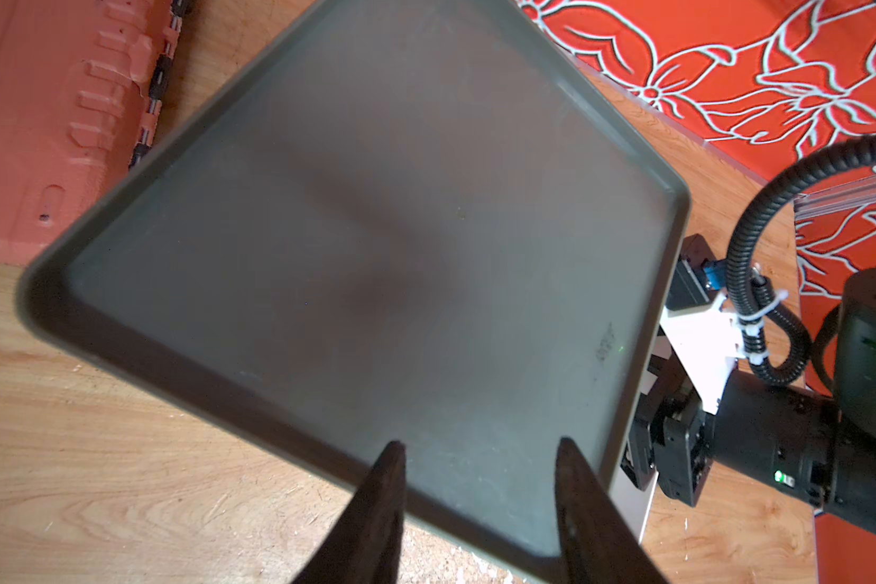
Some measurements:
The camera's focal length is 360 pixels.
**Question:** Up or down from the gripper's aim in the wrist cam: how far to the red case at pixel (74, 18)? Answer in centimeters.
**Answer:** up 11.3 centimetres

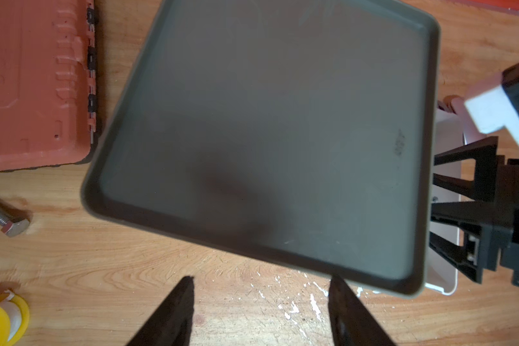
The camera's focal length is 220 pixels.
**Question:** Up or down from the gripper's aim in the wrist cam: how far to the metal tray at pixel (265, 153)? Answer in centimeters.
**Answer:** up 3.3 centimetres

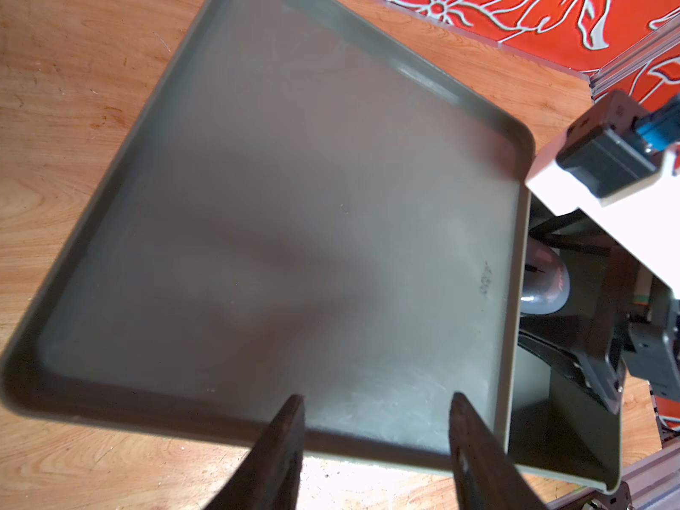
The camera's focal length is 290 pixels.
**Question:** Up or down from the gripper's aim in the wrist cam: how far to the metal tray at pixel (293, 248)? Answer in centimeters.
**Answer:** up 2.9 centimetres

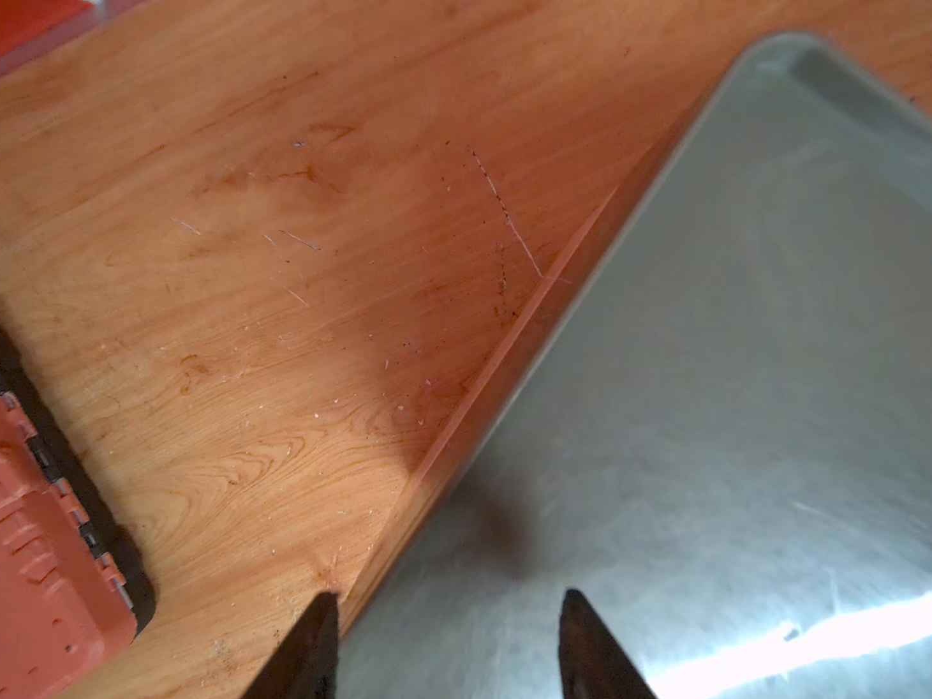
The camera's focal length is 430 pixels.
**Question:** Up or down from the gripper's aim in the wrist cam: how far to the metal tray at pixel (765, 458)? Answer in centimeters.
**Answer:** up 2.2 centimetres

